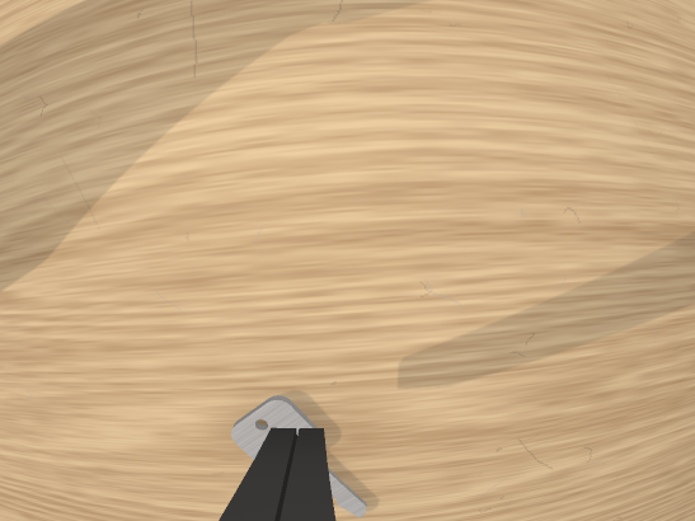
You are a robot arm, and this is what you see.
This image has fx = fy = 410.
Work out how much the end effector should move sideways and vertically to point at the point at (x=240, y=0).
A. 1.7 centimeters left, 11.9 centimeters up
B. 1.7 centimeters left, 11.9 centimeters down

A.

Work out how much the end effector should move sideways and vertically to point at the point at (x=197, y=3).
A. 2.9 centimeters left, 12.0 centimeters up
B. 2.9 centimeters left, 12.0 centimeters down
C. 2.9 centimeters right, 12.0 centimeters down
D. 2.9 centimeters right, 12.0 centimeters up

A.

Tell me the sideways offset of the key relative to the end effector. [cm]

0.5 centimeters left.

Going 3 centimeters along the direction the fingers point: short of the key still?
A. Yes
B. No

B.

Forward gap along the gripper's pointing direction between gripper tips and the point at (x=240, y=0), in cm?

1.8 centimeters.

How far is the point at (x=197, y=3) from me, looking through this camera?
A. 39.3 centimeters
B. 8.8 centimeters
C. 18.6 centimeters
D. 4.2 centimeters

B.

